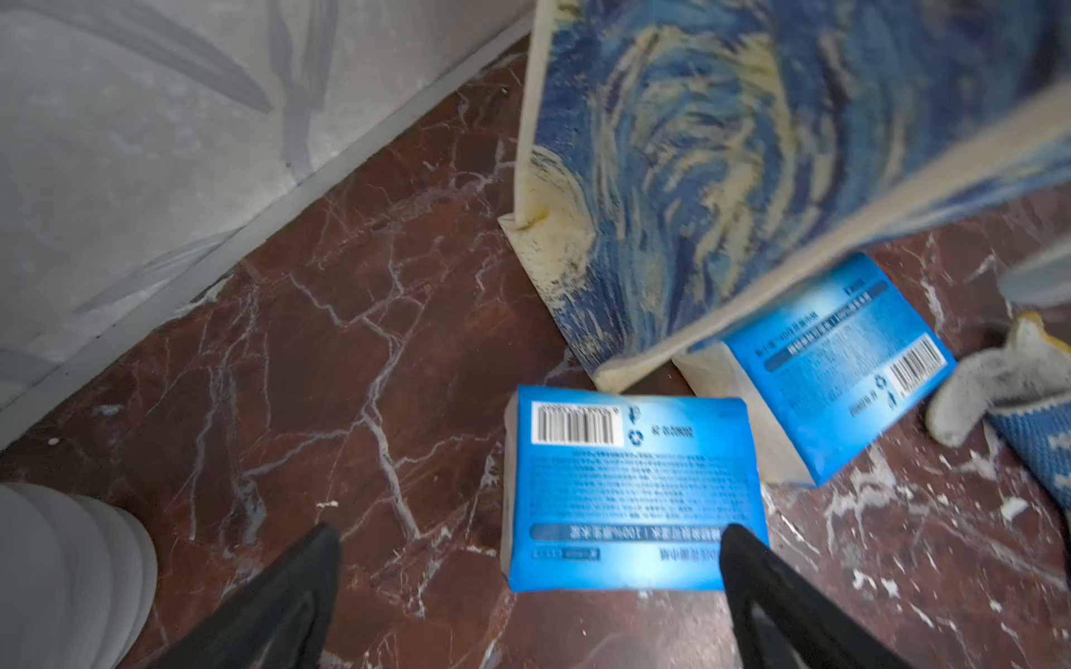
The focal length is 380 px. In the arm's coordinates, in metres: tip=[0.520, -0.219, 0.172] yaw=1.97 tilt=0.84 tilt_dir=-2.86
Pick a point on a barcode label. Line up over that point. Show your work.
Barcode label: at (563, 423)
Spot straight below the gripper: (510, 518)
Gap right in the image ≈ 0.026 m
Gap up in the image ≈ 0.041 m
Image right, in the arm's axes = (cos(yaw), sin(yaw)) = (cos(1.97), sin(1.97)) = (-0.389, 0.921)
Image up, in the arm's axes = (-sin(yaw), cos(yaw)) = (-0.921, -0.389)
Move = gap right · image right + gap up · image up = 0.026 · (-0.389, 0.921) + 0.041 · (-0.921, -0.389) = (-0.048, 0.008) m
Goal = tip + move = (0.520, -0.219) + (-0.048, 0.008) = (0.472, -0.211) m
Distance to move = √((-0.048)² + 0.008²) = 0.049 m
Already lined up (within 0.02 m)? 0.049 ≥ 0.02, so no
